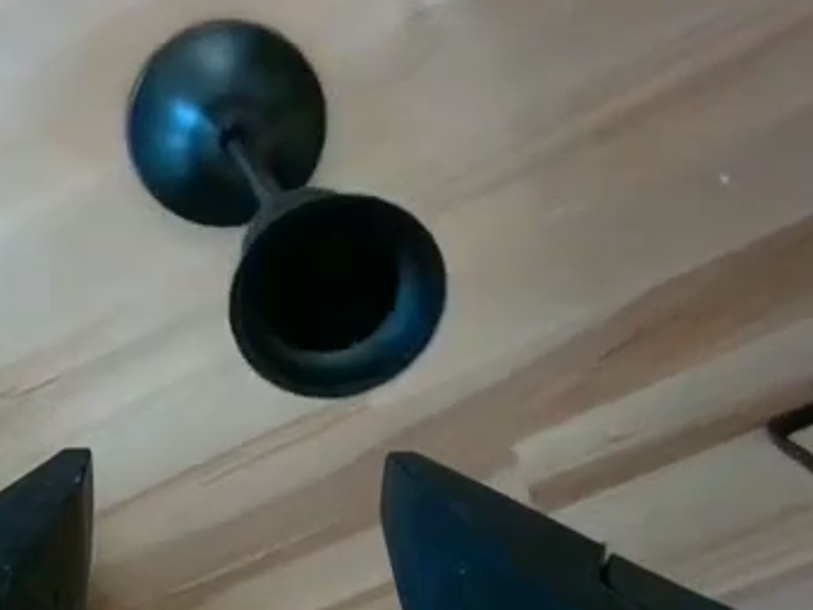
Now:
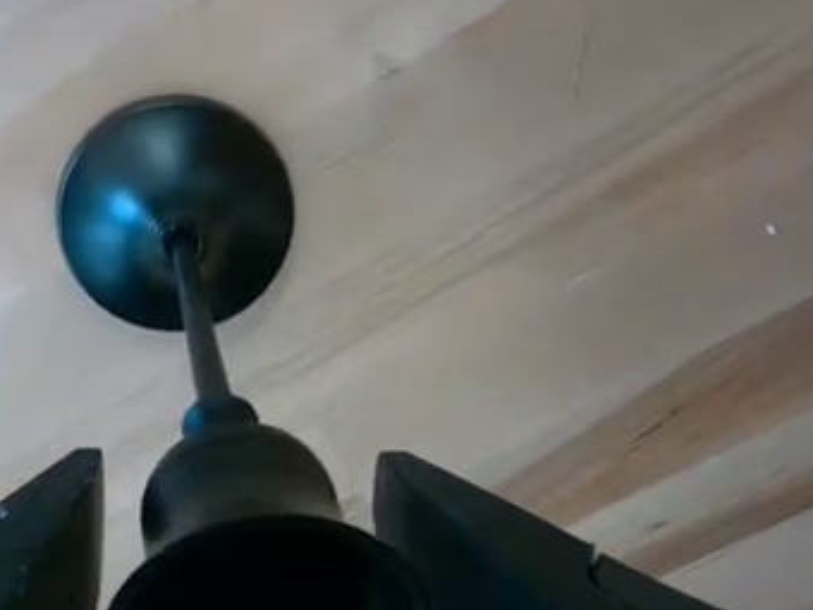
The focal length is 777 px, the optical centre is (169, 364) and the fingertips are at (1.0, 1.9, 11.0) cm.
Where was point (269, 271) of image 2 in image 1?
[301, 179]
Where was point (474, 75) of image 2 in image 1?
[490, 23]
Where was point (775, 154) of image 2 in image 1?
[733, 112]
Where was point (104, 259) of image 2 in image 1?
[165, 159]
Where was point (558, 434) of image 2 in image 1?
[545, 343]
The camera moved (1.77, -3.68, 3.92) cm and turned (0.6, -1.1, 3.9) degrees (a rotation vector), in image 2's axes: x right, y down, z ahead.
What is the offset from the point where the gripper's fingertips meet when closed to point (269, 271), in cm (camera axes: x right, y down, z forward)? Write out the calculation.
Same point in image 1: (301, 179)
Lens distortion: small
Without the rotation = (301, 179) rotated by (-0.6, 1.1, -3.9) degrees = (303, 178)
Parallax in y = 178 − 271 = -93 px
Pixels from centre = 178 − 364 = -186 px
Depth = (focal length × move down − pixels from centre × move ahead) / parallax = (777 × (-3.68) − (-186) × 3.92) / (-93) = (-2859.36 − (-729.12)) / (-93) = -2130.24 / (-93) = 22.9 cm
Right of the camera = (x − centre x) × depth / focal length = (269 − 169) × 22.9 / 777 = 2.9 cm
Down from the camera = (y − centre y) × depth / focal length = (271 − 364) × 22.9 / 777 = -2.7 cm
Offset = (right, down, depth) − fingertips = (2.9, -2.7, 22.9) − (1.0, 1.9, 11.0) = (1.9, -4.6, 11.9) cm
Would the fingertips close on that exact spot? no
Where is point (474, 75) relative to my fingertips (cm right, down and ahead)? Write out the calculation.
Same point in image 1: (490, 23)
Lens distortion: small
Without the rotation = (490, 23) rotated by (-0.6, 1.1, -3.9) degrees = (482, 8)
Parallax in y = 8 − 75 = -67 px
Pixels from centre = 8 − 364 = -356 px
Depth = (focal length × move down − pixels from centre × move ahead) / parallax = (777 × (-3.68) − (-356) × 3.92) / (-67) = (-2859.36 − (-1395.52)) / (-67) = -1463.84 / (-67) = 21.8 cm
Right of the camera = (x − centre x) × depth / focal length = (474 − 169) × 21.8 / 777 = 8.6 cm
Down from the camera = (y − centre y) × depth / focal length = (75 − 364) × 21.8 / 777 = -8.1 cm
Offset = (right, down, depth) − fingertips = (8.6, -8.1, 21.8) − (1.0, 1.9, 11.0) = (7.6, -10.0, 10.8) cm
Would the fingertips close on that exact spot? no
